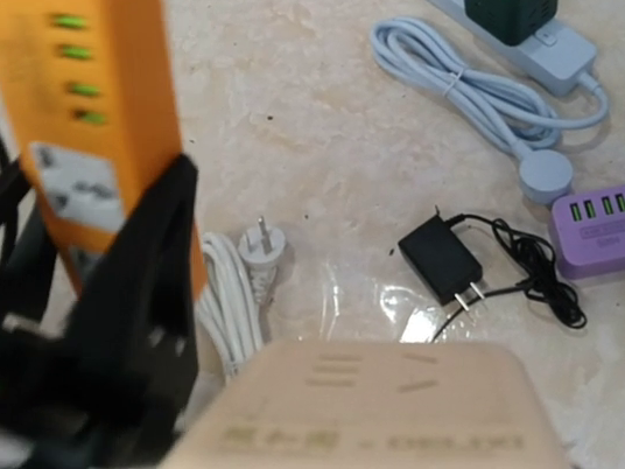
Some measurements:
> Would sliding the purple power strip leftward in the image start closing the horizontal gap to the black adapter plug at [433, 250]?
yes
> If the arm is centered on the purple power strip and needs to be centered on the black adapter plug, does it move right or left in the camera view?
left
